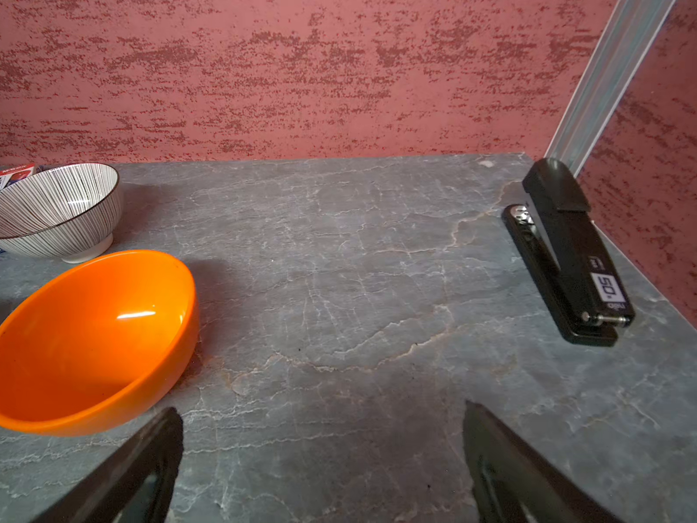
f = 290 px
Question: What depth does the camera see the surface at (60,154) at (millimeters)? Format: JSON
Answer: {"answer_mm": 414}

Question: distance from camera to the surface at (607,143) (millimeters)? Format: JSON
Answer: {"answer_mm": 386}

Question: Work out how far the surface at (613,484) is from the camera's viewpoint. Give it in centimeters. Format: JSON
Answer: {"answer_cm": 16.9}

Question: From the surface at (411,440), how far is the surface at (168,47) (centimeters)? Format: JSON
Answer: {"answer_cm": 45.8}

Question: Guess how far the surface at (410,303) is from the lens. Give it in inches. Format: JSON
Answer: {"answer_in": 9.7}

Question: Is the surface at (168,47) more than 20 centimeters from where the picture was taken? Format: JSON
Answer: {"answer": true}

